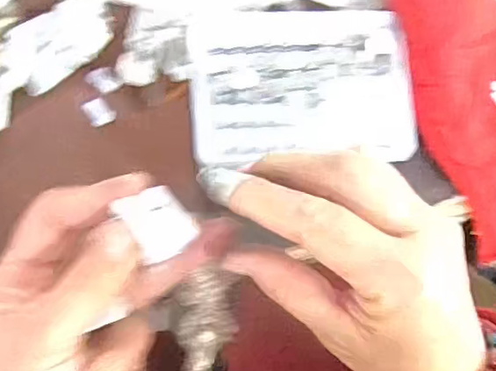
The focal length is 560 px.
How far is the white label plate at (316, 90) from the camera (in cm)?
34.7
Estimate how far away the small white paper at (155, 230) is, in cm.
21.8
